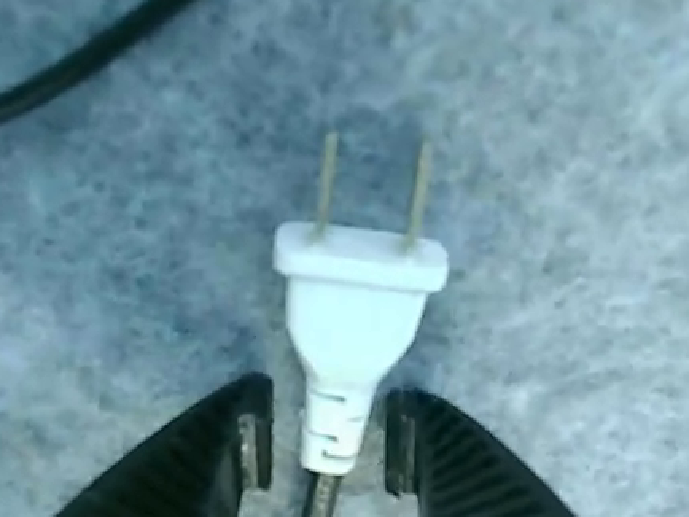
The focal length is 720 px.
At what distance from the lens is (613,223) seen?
103mm

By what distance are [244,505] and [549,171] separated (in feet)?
0.249

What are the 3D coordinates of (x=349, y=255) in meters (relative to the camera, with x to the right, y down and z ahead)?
(0.001, 0.000, 0.092)

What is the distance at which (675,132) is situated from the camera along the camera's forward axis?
9.8cm

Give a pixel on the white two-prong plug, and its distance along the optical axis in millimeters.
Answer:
(362, 301), 95 millimeters

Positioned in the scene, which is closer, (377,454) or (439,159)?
(439,159)

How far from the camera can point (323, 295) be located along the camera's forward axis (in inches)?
3.73

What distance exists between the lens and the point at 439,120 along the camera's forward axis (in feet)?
0.320

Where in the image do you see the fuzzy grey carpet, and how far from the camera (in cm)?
(632, 123), 9.8 cm

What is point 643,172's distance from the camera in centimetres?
10.1

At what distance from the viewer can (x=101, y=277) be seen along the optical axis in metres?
0.107

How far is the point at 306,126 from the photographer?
9.8cm

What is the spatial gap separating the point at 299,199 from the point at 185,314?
2.6 cm

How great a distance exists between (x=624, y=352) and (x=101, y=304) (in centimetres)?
8.1

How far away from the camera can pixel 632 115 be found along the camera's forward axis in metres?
0.098

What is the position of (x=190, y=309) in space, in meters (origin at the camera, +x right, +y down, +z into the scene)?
(-0.024, 0.008, 0.109)
